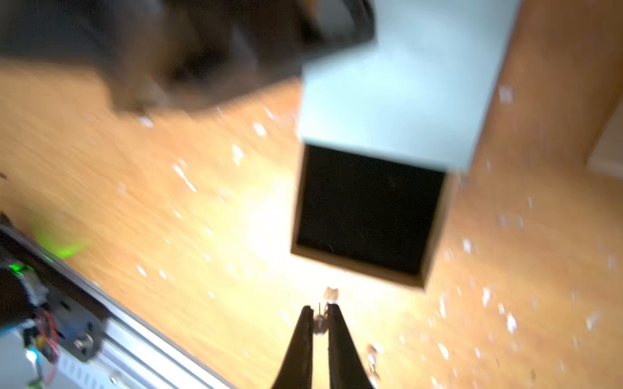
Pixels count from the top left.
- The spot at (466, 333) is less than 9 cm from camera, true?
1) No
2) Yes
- 1)
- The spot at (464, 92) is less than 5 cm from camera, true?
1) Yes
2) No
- 2)
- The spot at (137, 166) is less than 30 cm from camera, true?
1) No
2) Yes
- 2)
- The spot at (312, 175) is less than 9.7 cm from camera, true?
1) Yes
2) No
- 2)
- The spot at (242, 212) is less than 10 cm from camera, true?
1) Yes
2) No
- 2)
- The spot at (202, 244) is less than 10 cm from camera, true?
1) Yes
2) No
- 2)
